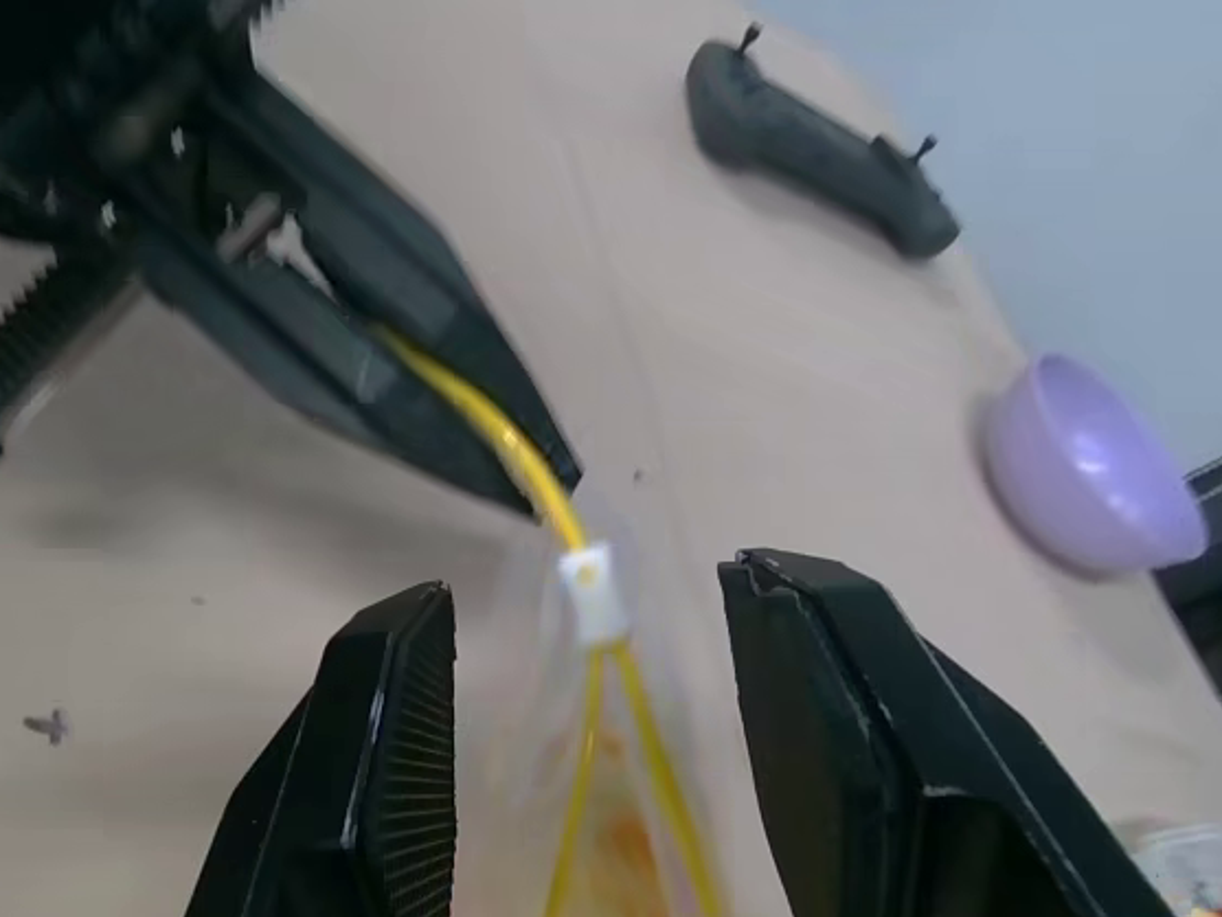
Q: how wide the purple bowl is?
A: 118 millimetres
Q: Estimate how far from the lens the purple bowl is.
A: 483 millimetres
